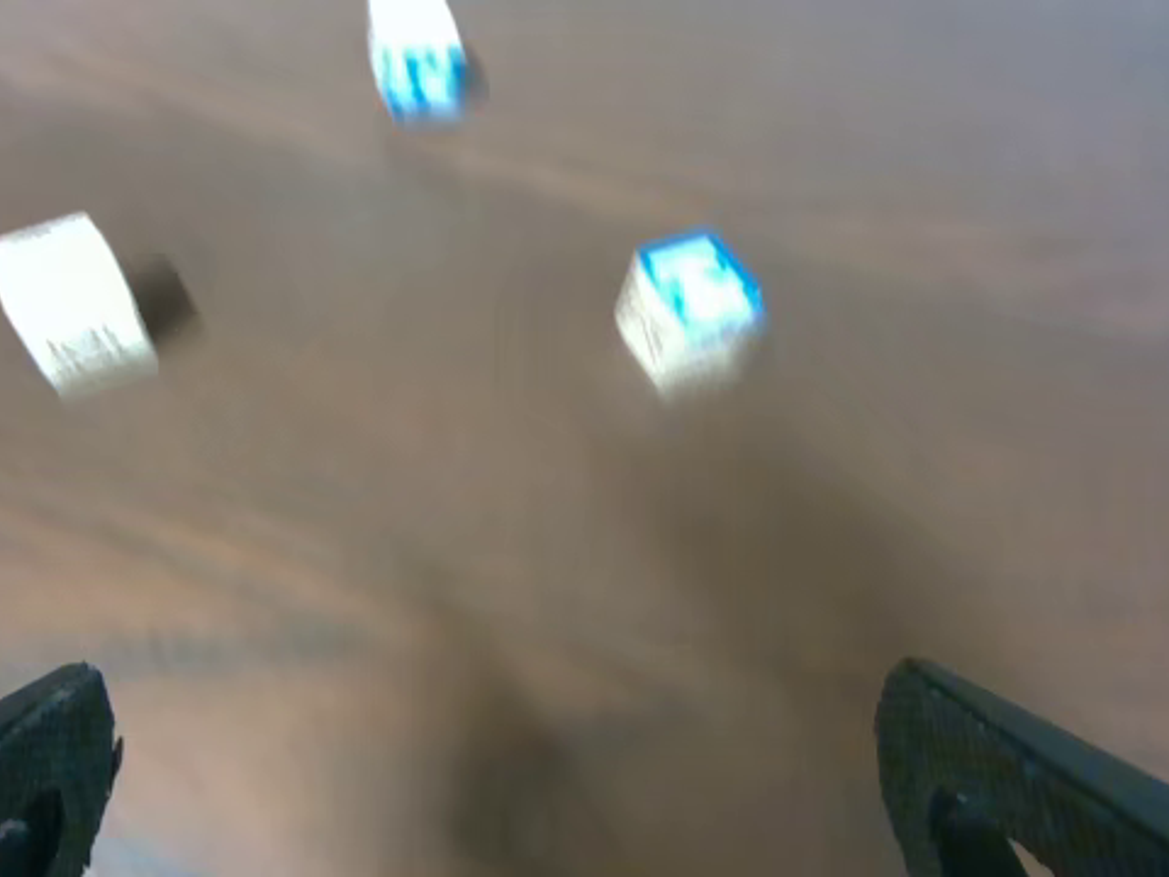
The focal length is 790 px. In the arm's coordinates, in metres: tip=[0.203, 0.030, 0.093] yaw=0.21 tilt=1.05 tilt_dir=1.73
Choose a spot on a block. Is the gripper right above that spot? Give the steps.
Block: at (692, 308)
Spot straight below the gripper: (448, 850)
Error right in the picture ≈ 0.068 m
Error up in the picture ≈ 0.140 m
Picture right, in the arm's axes = (cos(yaw), sin(yaw)) = (cos(0.21), sin(0.21)) = (0.978, 0.208)
Picture up, in the arm's axes = (-sin(yaw), cos(yaw)) = (-0.208, 0.978)
Move = error right × picture right + error up × picture up = 0.068 × (0.978, 0.208) + 0.140 × (-0.208, 0.978) = (0.037, 0.151) m
Goal = tip + move = (0.203, 0.030) + (0.037, 0.151) = (0.240, 0.181) m
Distance to move = √(0.037² + 0.151²) = 0.155 m
Lined up (within 0.02 m)? 0.155 ≥ 0.02, so no
